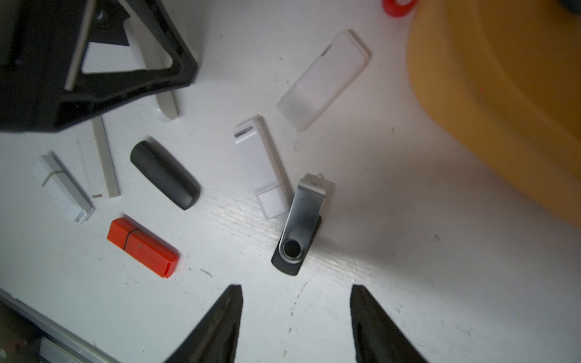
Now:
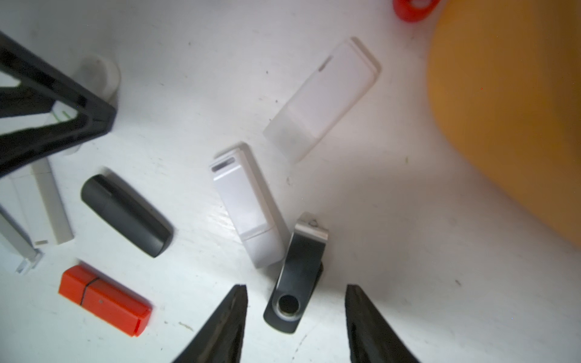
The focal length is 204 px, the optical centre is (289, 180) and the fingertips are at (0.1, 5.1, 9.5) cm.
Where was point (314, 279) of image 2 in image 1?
[314, 228]
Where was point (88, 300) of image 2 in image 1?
[130, 245]
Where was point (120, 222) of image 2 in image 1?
[160, 179]
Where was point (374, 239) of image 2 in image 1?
[365, 197]
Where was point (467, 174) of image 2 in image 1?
[444, 142]
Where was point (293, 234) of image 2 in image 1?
[297, 192]
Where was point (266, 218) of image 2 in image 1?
[276, 177]
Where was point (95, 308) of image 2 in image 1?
[135, 252]
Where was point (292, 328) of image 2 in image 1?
[295, 271]
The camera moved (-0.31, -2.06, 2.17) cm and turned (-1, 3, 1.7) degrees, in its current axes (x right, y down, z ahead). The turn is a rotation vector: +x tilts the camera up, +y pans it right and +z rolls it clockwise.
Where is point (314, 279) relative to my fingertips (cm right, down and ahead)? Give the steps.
Same point in image 1: (314, 228)
Lens distortion: small
With the camera's turn undone = (314, 228) rotated by (1, -3, -1.7) degrees = (304, 223)
Shift in y = 223 - 279 = -56 px
Pixels from centre = 223 - 180 = 43 px
Depth = (focal length × move down - pixels from centre × move ahead) / shift = (204 × (-2.06) - 43 × 2.17) / (-56) = (-420.24 - 93.31) / (-56) = -513.55 / (-56) = 9.2 cm
Right of the camera ≈ 1.1 cm
Down from the camera ≈ 4.1 cm
From the fingertips = (right, down, depth) - fingertips = (1.1, 4.1, 9.2) - (0.1, 5.1, 9.5) = (1.0, -1.0, -0.3) cm
Would the fingertips close on that exact spot? yes
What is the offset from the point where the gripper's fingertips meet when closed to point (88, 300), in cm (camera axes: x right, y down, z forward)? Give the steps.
Same point in image 1: (130, 245)
Lens distortion: small
With the camera's turn undone = (130, 245) rotated by (1, -3, -1.7) degrees = (115, 249)
Shift in y = 249 - 300 = -51 px
Pixels from centre = 249 - 180 = 69 px
Depth = (focal length × move down - pixels from centre × move ahead) / shift = (204 × (-2.06) - 69 × 2.17) / (-51) = (-420.24 - 149.73) / (-51) = -569.97 / (-51) = 11.2 cm
Right of the camera ≈ -11.1 cm
Down from the camera ≈ 6.1 cm
From the fingertips = (right, down, depth) - fingertips = (-11.1, 6.1, 11.2) - (0.1, 5.1, 9.5) = (-11.2, 1.0, 1.7) cm
Would the fingertips close on that exact spot? no
